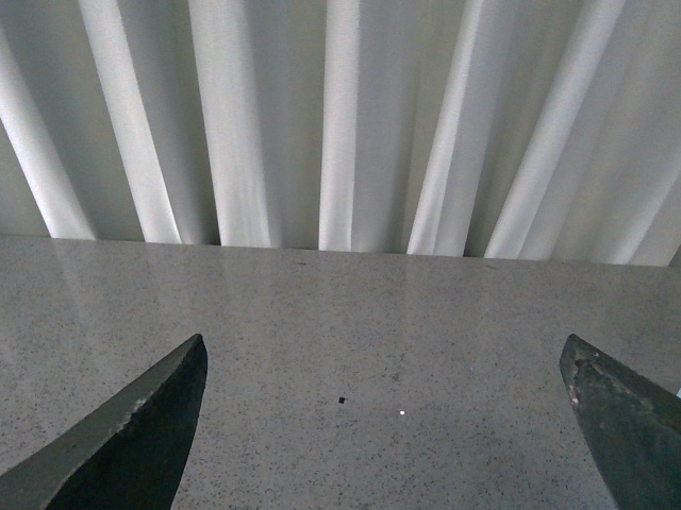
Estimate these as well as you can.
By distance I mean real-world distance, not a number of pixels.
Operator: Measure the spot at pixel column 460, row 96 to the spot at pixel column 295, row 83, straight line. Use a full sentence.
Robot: distance from the spot at pixel column 460, row 96 to the spot at pixel column 295, row 83 is roughly 210 mm
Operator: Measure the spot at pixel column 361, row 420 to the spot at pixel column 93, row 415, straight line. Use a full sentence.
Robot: distance from the spot at pixel column 361, row 420 to the spot at pixel column 93, row 415 is roughly 357 mm
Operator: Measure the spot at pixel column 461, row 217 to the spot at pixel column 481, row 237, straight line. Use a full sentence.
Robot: distance from the spot at pixel column 461, row 217 to the spot at pixel column 481, row 237 is roughly 66 mm
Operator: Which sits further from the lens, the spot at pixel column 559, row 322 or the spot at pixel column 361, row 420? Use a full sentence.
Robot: Out of the spot at pixel column 361, row 420 and the spot at pixel column 559, row 322, the one further from the camera is the spot at pixel column 559, row 322.
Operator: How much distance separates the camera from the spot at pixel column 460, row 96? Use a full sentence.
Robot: From where the picture was taken, the spot at pixel column 460, row 96 is about 511 mm away.
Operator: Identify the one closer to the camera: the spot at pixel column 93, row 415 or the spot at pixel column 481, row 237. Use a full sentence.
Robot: From the camera's viewpoint, the closer of the spot at pixel column 93, row 415 and the spot at pixel column 481, row 237 is the spot at pixel column 93, row 415.
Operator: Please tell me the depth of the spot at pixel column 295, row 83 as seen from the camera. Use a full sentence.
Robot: As far as I can tell, the spot at pixel column 295, row 83 is 552 mm from the camera.
